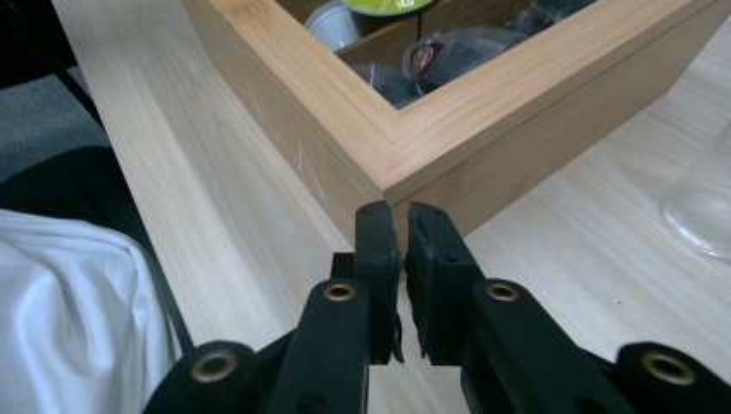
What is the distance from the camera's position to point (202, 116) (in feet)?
0.851

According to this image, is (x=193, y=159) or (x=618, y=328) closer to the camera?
(x=618, y=328)

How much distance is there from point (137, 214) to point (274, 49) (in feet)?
0.552

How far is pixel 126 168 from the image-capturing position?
0.784 ft

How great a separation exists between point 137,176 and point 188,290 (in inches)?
3.62

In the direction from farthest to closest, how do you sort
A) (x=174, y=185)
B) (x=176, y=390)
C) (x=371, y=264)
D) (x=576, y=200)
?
(x=174, y=185)
(x=576, y=200)
(x=371, y=264)
(x=176, y=390)

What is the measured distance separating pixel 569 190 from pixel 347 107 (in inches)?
5.76

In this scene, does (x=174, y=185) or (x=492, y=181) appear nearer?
(x=492, y=181)

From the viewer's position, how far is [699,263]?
0.596 ft

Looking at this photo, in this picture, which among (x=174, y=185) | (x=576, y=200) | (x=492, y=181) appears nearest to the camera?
(x=492, y=181)

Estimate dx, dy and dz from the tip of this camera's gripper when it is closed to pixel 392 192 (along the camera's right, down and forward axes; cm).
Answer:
(0.0, -1.1, 0.3)

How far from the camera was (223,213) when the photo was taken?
0.216m

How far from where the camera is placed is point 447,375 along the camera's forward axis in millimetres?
162

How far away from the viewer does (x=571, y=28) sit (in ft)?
0.481

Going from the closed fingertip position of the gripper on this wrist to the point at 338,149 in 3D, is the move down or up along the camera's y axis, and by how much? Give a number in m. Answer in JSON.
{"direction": "up", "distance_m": 0.026}

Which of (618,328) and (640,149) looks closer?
(618,328)

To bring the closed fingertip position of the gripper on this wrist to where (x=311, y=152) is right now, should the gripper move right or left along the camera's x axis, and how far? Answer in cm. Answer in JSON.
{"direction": "left", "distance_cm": 3.2}

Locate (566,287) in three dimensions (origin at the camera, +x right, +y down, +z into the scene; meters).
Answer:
(0.097, 0.039, 0.180)

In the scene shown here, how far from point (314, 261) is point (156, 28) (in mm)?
271

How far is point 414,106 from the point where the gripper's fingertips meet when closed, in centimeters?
4.5

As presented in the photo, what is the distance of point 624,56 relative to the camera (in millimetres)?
152

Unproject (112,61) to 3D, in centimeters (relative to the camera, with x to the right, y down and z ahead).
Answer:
(-20.4, -11.8, 30.1)

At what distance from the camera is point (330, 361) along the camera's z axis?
54 millimetres

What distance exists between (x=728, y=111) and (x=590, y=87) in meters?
0.155

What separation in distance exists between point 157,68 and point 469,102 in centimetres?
26.8

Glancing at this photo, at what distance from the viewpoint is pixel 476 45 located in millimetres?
154

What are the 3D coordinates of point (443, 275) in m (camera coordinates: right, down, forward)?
(0.015, 0.013, 0.073)
